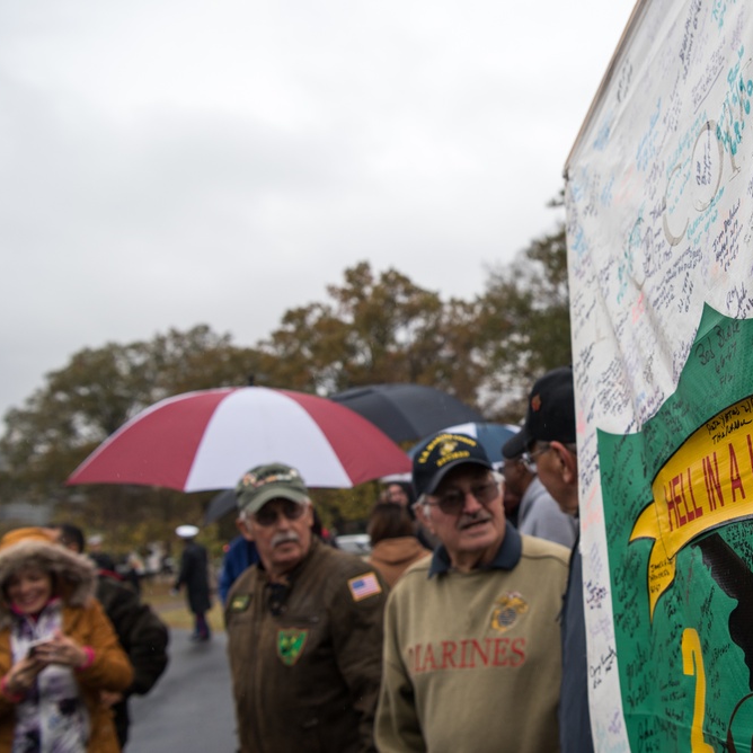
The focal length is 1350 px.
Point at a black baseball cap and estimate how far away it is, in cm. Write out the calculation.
Location: (547, 414)
Opposite edges: (511, 459), (570, 366)
Size in pixels = √((570 − 511)² + (459 − 366)²) = 110 px
True size ≈ 22.1 cm
Depth = focal length × true size ÷ size in pixels = 1350 × 22.1 ÷ 110 = 271.2 cm
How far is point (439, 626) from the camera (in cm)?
279.0
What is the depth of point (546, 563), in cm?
284.9
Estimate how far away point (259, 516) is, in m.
3.245
